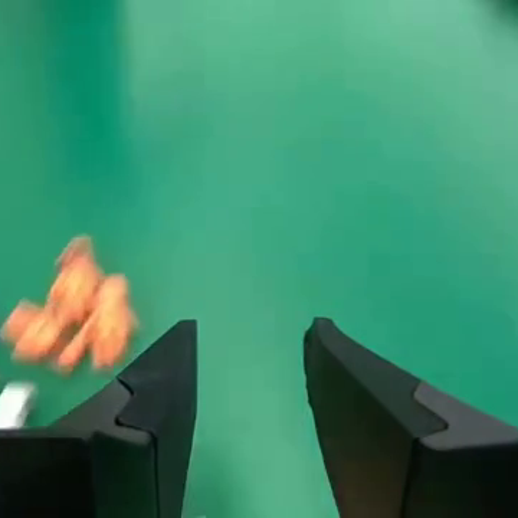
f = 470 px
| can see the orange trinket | 1. |
